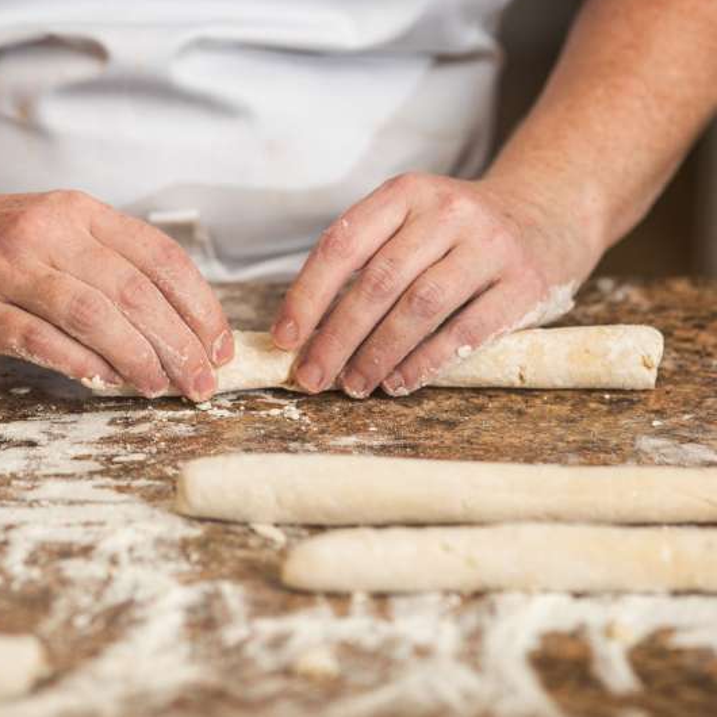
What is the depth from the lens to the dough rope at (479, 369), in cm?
97.1
